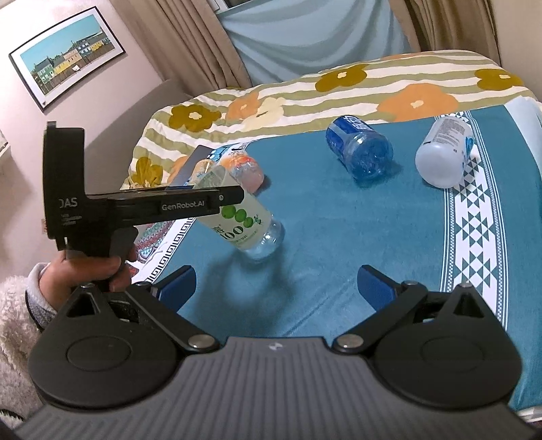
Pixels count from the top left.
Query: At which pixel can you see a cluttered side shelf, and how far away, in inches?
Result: No cluttered side shelf visible.
Query: Please tell me whether the surface at <361, 244> or the surface at <179, 57> is farther from the camera.
Result: surface at <179, 57>
Query: Would you say the surface at <358, 48> sits under 20 inches away from the camera? (yes/no)
Result: No.
Query: How far off is the teal cloth at <322, 237> from whoever took this picture? I need it in inches. Leave out the unit.
Result: 11.6
